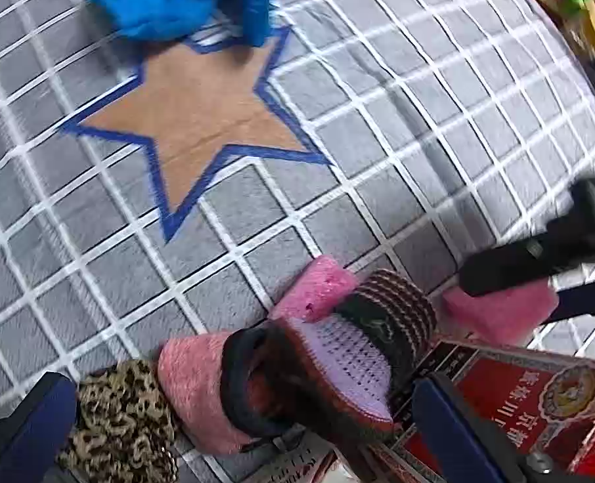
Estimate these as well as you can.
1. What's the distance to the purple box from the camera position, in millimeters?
The camera can't see the purple box from here.
2. Where in the image do you see the leopard fabric, and how far from the camera (in millimeters)?
x=123, y=444, 158 mm
